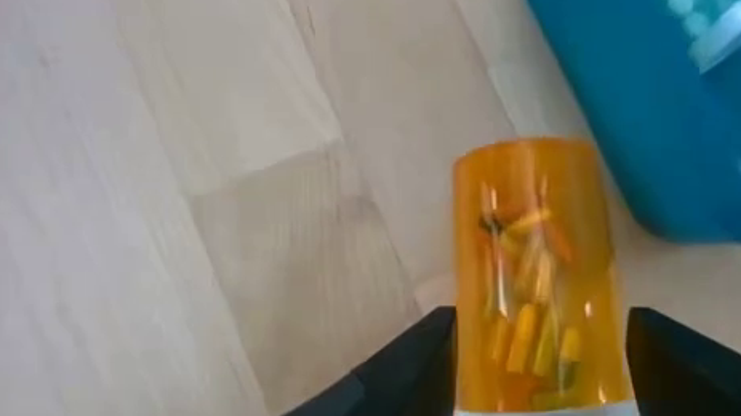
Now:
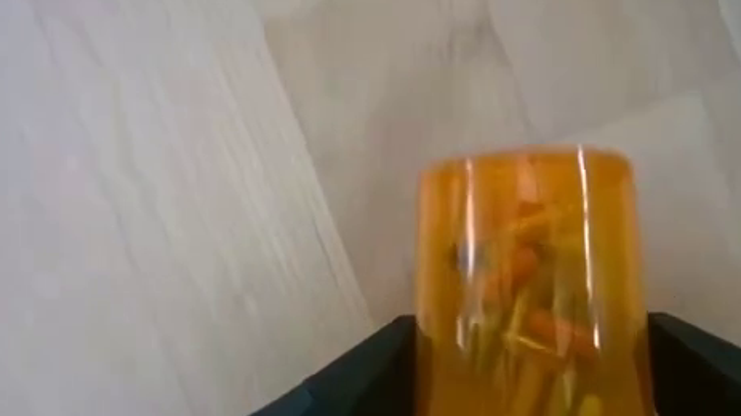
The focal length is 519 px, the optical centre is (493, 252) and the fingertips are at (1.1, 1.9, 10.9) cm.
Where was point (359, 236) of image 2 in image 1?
[266, 361]
